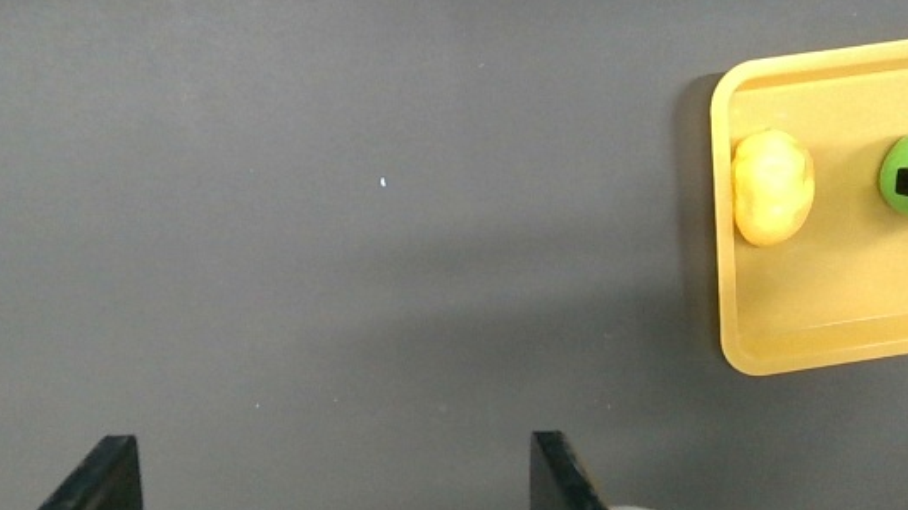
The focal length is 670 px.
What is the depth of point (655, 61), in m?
0.541
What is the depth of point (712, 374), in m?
0.588
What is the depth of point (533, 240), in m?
0.559
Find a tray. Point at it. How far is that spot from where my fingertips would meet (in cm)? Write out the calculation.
Where the fingertips would meet: pixel (337, 476), depth: about 16.4 cm
Tray: pixel (831, 295), depth: about 57.8 cm
Ahead = object depth - fingertip depth = 57.8 - 16.4 = 41.4 cm
Right of the fingertips: about 40.5 cm
Down from the fingertips: about 0.0 cm
Total distance = sqrt(ahead^2 + right^2 + down^2) = sqrt(41.4^2 + 40.5^2 + 0.0^2) = 57.9 cm
